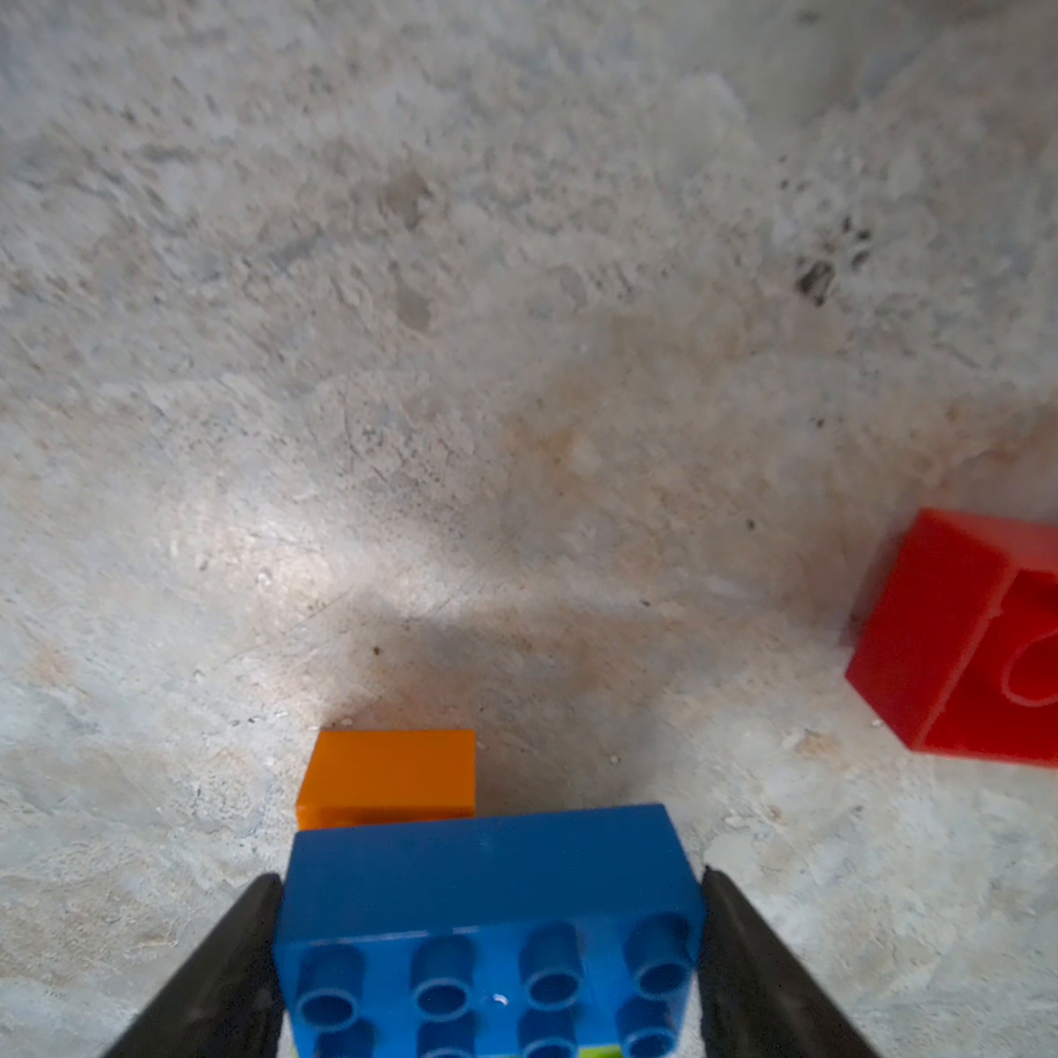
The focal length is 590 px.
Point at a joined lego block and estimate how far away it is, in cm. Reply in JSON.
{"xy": [466, 938], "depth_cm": 8.0}
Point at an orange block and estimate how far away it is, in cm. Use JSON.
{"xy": [378, 777], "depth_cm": 10.9}
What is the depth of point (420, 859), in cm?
8.8
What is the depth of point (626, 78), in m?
0.081
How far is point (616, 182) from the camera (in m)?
0.085
